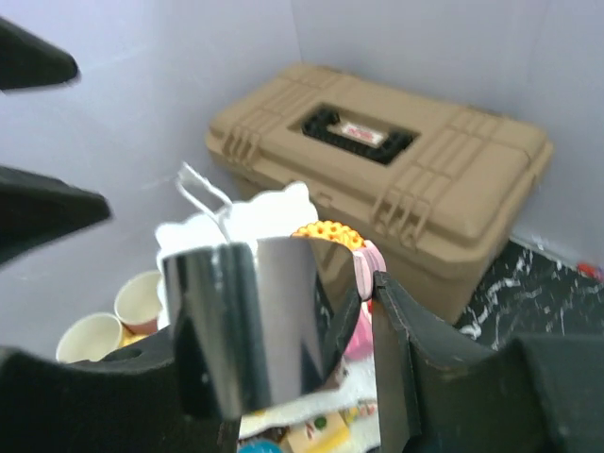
[request] Looking at this photo, would you say the surface at 445,281 is nearer to the camera than the surface at 431,399? Answer yes or no.
[reply] no
[request] Looking at this photo, would you say the surface at 579,215 is nearer to the camera than the surface at 35,65? Answer yes or no.
[reply] no
[request] Looking at this photo, would you say the surface at 168,408 is nearer to the camera than the surface at 461,92? Answer yes or no.
[reply] yes
[request] Estimate how far from the lens the surface at 215,143 is. [cm]
[reply] 61.5 centimetres
[request] In the actual world, the surface at 445,281 is how far from the surface at 461,92 in cm?
[reply] 29.5 centimetres
[request] Calculate the distance from the surface at 431,399 to the surface at 168,408. [cm]
[reply] 4.2 centimetres
